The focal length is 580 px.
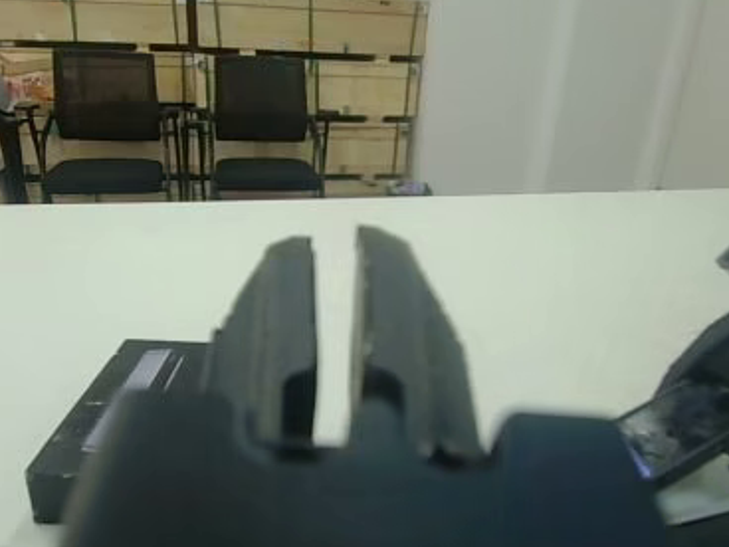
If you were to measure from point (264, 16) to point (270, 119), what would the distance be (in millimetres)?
478

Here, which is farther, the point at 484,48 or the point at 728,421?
the point at 484,48

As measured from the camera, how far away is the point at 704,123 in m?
2.624

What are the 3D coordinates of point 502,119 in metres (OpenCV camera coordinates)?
(0.626, -0.700, 2.740)

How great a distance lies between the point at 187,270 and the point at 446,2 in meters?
2.451

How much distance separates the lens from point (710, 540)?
0.730 ft

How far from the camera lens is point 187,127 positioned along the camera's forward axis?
248.0 centimetres

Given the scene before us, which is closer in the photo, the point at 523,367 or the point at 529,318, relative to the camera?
the point at 523,367

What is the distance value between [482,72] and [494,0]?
11.33 inches

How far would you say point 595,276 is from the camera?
52.0 centimetres

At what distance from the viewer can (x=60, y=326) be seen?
374mm

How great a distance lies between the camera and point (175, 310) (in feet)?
1.329

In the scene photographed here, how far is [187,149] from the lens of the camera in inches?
98.63

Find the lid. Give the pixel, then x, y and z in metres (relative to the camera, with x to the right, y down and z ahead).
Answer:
[98, 395], at (-0.120, 0.055, 0.256)

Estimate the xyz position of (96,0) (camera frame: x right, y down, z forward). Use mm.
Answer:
(-1171, -1189, 2526)

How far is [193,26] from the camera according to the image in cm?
261.0

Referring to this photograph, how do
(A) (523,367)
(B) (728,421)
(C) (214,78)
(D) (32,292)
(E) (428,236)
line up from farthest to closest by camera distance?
(C) (214,78)
(E) (428,236)
(D) (32,292)
(A) (523,367)
(B) (728,421)

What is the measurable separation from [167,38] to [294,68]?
2.074 feet
